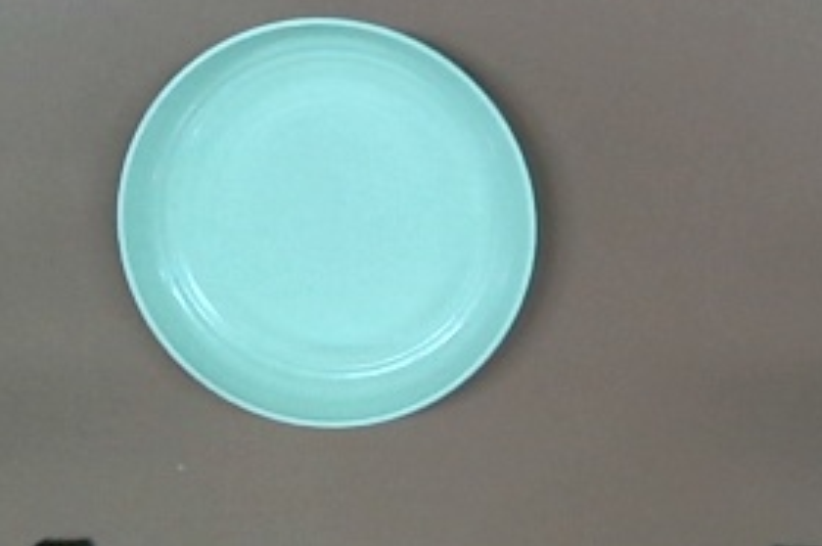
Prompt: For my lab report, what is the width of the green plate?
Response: 0.198 m

